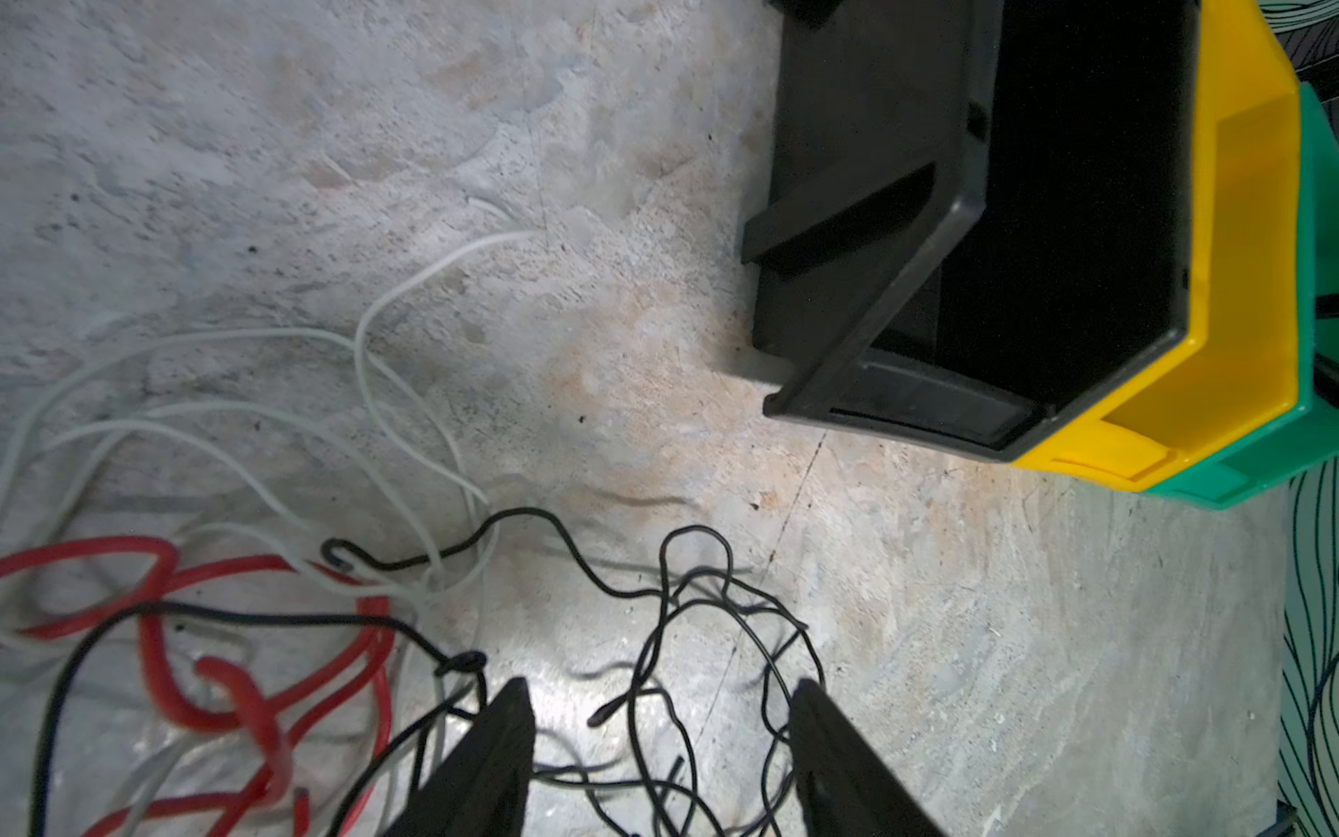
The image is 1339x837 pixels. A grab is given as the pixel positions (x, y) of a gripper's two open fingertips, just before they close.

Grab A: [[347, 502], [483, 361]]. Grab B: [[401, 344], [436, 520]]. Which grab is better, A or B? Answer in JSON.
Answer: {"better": "A", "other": "finger_hits_object"}

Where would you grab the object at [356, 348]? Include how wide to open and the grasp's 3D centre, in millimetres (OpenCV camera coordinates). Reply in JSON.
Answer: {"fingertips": [[362, 479], [472, 384]], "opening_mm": 33, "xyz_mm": [-59, 0, 116]}

